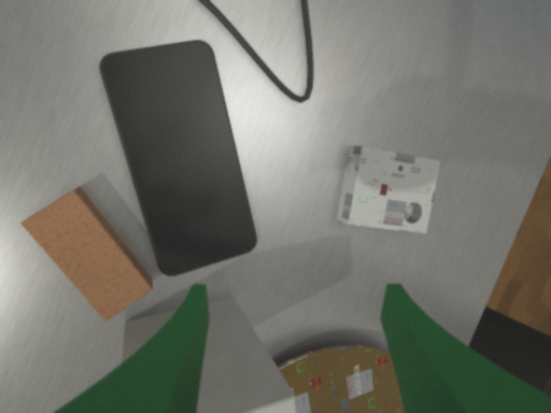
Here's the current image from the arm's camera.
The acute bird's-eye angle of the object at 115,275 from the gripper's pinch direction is 58 deg.
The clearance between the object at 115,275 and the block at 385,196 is 15.7 cm.
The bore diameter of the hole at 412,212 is 1.9 cm.
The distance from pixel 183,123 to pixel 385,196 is 17.1 cm.
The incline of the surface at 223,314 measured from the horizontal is 90 deg.
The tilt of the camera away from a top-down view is 21 deg.
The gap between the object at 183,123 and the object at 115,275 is 0.9 cm.
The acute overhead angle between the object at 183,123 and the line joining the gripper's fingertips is 77 deg.
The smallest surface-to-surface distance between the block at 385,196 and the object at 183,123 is 7.3 cm.
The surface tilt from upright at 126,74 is 90 deg.
